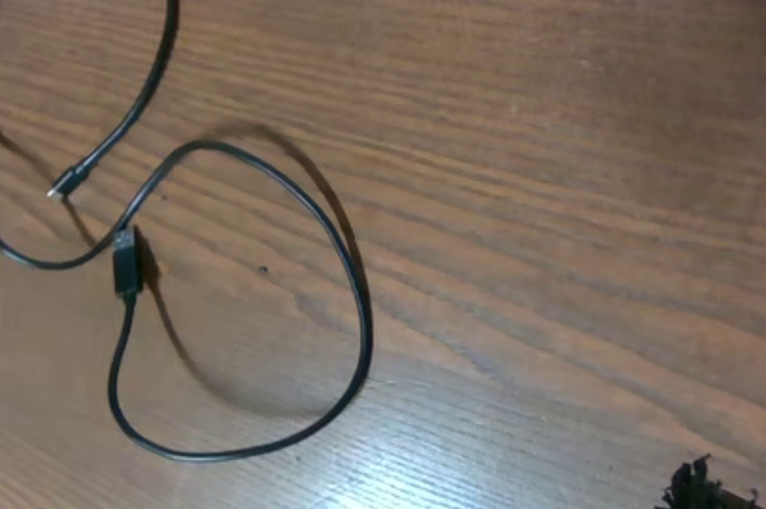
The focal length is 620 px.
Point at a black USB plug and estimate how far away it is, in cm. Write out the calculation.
Position in the image: (125, 242)
Edge pixels: (125, 227), (129, 298)
Apparent span = √((129 − 125)² + (298 − 227)²) = 71 px
Actual span ≈ 4.1 cm
Distance from the camera = focal length × actual span ÷ apparent span = 620 × 4.1 ÷ 71 = 35.8 cm
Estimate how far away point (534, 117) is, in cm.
26.2
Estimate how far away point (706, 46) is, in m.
0.237
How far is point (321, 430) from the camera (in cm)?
30.9
